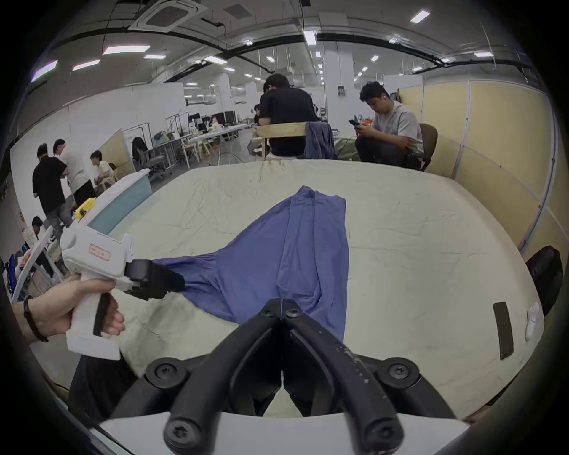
Which of these is closer to the viewer: the surface at column 309, row 222 or the surface at column 198, row 90?
the surface at column 309, row 222
From this vantage point, how far off is the surface at column 256, row 152?
2.10 m
Does the camera see the surface at column 361, row 316 at a greater distance than the surface at column 317, row 92?
no
I'd like the distance from the camera to the surface at column 152, row 144.
3.13 m
Does the surface at column 197, row 177 sit beyond the 2 m mark from the camera?
no
